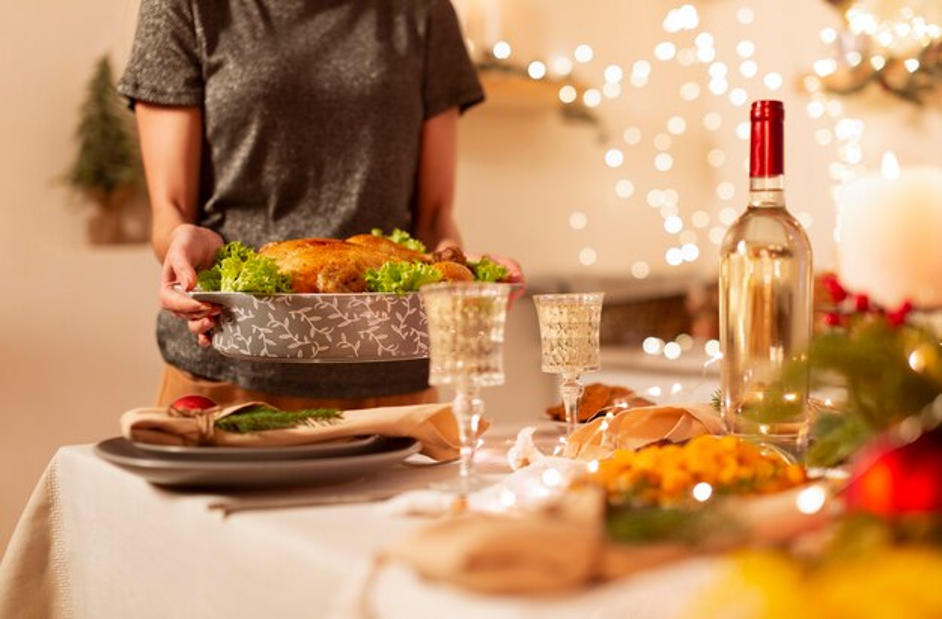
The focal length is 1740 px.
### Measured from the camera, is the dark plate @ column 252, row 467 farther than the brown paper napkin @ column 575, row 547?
Yes

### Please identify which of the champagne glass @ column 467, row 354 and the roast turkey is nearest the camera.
champagne glass

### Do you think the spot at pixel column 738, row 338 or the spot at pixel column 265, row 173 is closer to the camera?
spot at pixel column 738, row 338

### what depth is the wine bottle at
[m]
1.58

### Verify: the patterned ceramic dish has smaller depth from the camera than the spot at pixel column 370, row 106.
Yes

